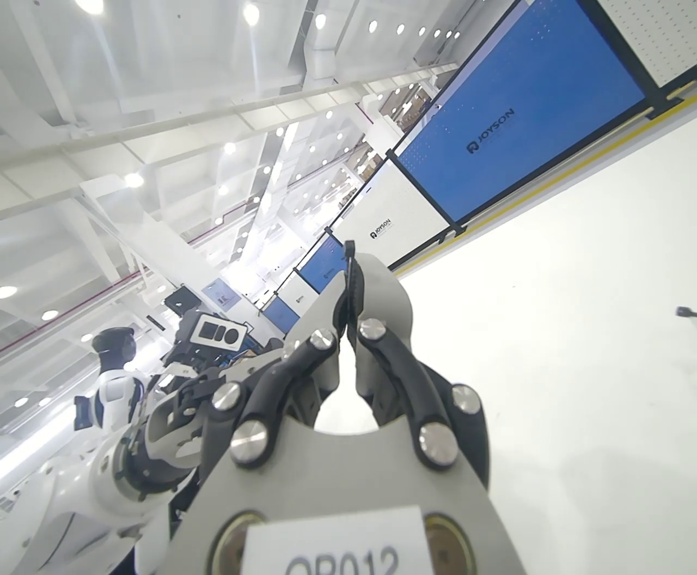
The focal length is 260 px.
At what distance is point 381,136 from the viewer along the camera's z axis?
9.145 metres

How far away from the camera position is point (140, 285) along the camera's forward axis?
21.798ft

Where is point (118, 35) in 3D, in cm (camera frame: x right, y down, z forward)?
(-413.6, -422.6, 419.6)

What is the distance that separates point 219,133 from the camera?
594.8 centimetres

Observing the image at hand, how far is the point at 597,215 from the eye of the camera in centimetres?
30.8

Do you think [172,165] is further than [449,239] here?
Yes

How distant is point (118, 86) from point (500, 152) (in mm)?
6878

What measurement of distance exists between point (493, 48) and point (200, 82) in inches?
267.83

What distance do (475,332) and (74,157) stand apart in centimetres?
717.0

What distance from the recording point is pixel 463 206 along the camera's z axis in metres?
2.427

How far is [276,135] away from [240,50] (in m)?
2.038

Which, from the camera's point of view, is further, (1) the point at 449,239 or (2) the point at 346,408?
(1) the point at 449,239

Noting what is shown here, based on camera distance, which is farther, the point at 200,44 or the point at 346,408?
the point at 200,44

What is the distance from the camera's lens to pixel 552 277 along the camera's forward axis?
28.7 centimetres

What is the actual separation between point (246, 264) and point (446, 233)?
6704 millimetres

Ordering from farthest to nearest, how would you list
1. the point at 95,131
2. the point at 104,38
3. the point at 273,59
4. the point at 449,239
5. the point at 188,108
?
the point at 273,59 → the point at 188,108 → the point at 95,131 → the point at 104,38 → the point at 449,239

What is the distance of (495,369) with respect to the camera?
25.1 centimetres

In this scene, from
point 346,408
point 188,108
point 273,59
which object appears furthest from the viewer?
point 273,59

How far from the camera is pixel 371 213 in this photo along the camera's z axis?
9.618ft

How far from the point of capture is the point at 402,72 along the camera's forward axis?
9.470 metres

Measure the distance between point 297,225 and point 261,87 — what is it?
12.935 feet

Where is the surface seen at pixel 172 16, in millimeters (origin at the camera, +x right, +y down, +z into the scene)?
(-3464, -4948, 4579)

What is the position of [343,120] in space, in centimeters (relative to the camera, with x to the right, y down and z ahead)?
(-31.6, -568.1, 894.7)
